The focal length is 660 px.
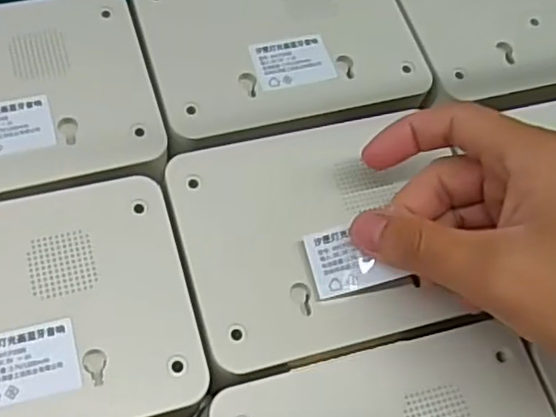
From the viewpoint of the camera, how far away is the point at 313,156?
318 millimetres

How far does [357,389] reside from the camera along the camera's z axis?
0.276 m

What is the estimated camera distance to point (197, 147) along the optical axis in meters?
0.307

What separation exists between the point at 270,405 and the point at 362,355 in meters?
0.045

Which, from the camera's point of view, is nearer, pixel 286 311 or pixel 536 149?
pixel 536 149

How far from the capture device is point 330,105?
1.084ft

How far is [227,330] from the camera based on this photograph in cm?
27.4

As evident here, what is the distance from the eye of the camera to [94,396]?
0.252m

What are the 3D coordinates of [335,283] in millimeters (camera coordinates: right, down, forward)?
(24, 32, 284)

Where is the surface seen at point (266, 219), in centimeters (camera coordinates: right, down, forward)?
(-0.5, 0.5, 29.8)

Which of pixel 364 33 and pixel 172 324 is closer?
pixel 172 324

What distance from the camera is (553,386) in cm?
29.0

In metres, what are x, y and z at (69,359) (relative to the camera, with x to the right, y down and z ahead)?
(-0.083, 0.060, 0.257)

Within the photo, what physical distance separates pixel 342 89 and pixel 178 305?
0.454 ft

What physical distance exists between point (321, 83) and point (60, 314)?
168 mm

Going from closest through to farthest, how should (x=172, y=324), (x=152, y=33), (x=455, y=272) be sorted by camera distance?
(x=455, y=272) < (x=172, y=324) < (x=152, y=33)

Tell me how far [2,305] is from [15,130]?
3.23 inches

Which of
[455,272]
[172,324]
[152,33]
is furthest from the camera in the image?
[152,33]

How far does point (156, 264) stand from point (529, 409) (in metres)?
0.166

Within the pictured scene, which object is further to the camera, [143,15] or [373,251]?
[143,15]

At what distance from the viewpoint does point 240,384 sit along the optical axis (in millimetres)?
268

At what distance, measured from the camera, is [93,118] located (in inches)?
11.78

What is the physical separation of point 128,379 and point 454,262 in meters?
0.133
